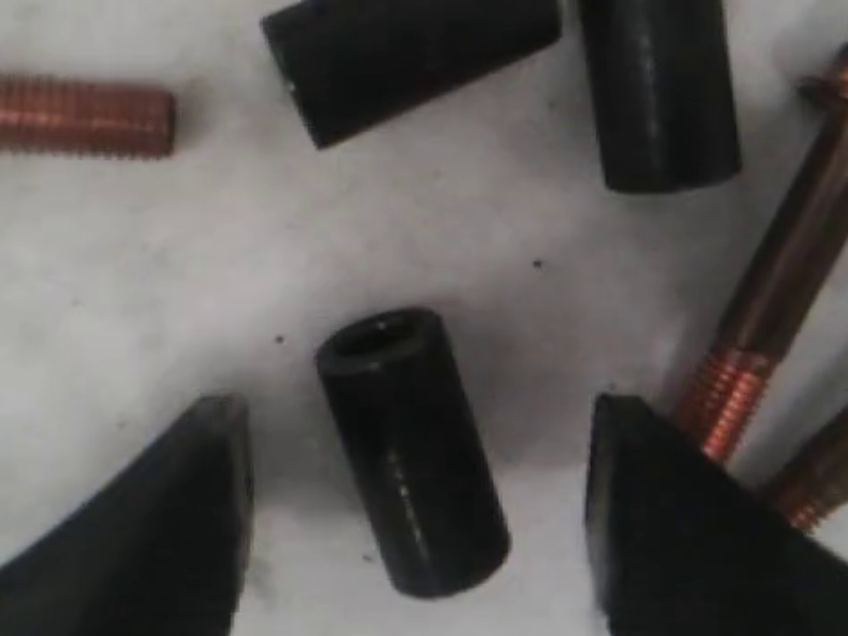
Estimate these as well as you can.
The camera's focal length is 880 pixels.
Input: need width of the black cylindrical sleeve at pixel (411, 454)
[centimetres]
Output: 1.8 centimetres
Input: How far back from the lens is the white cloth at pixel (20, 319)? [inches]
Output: 4.6 inches
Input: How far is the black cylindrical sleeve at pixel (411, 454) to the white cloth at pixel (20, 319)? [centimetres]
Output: 5.5 centimetres
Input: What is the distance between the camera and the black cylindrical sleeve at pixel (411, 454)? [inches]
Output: 4.5 inches
